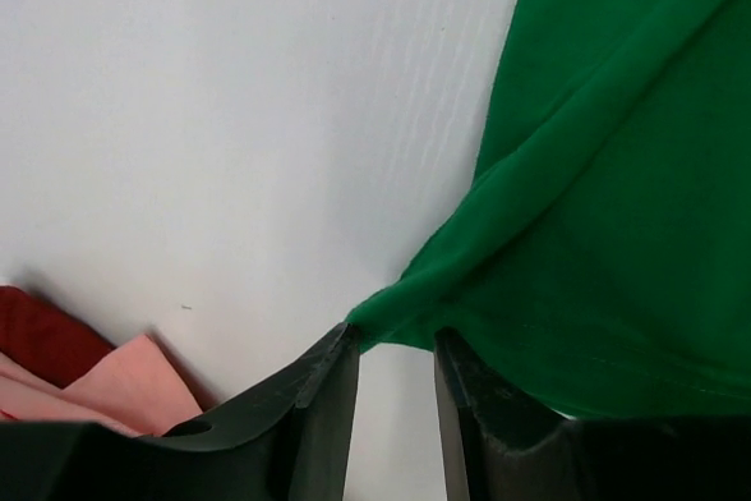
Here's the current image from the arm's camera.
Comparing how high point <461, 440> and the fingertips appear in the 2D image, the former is lower.
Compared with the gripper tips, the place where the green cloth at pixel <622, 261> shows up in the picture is higher.
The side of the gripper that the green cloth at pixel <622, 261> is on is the right.
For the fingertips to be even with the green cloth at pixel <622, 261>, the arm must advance 0.7 cm.
